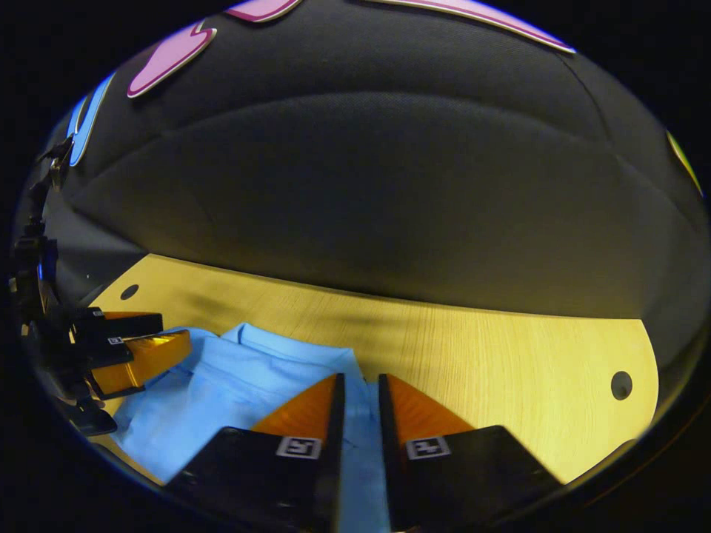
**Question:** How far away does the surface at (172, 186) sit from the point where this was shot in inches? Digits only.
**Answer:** 7.5

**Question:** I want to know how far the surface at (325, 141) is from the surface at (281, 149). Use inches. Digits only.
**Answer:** 1.3

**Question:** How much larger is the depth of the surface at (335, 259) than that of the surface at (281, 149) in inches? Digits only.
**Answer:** 4.0

